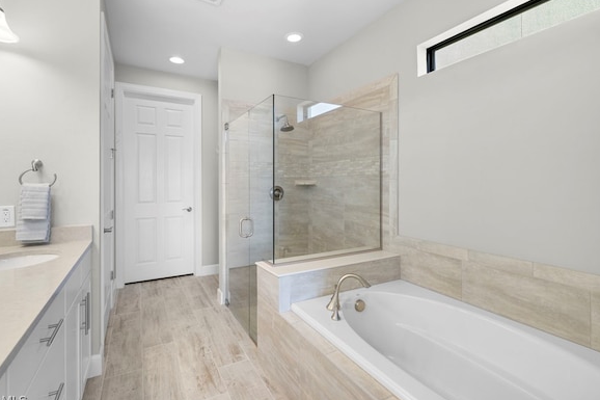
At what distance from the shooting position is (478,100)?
5.79 feet

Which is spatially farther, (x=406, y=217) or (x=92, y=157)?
(x=406, y=217)

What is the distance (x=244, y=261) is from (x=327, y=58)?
7.63 feet

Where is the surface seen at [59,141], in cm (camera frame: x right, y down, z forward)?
(-152, -37, 171)

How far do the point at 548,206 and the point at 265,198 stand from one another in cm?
178

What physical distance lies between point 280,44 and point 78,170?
7.14 ft

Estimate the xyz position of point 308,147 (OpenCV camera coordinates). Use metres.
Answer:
(0.07, -0.47, 2.48)

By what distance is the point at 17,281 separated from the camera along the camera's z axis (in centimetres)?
109

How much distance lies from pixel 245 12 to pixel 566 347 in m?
2.96

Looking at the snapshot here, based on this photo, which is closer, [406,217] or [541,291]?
[541,291]

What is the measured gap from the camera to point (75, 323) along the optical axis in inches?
55.1

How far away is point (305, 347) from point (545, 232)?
1.38m

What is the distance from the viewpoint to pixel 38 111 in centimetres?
166

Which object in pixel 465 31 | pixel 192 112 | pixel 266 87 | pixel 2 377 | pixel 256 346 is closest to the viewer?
pixel 2 377

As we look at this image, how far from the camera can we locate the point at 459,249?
1909 mm

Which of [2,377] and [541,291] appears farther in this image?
[541,291]

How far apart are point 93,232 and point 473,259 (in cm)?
244

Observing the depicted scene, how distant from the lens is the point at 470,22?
5.92ft

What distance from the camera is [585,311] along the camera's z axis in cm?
140

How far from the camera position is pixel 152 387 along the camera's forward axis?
1785mm

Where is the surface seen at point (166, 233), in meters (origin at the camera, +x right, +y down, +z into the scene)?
(-1.77, 0.44, 3.68)

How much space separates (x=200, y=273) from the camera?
150 inches

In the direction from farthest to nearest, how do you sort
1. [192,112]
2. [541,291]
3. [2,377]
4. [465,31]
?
[192,112] → [465,31] → [541,291] → [2,377]
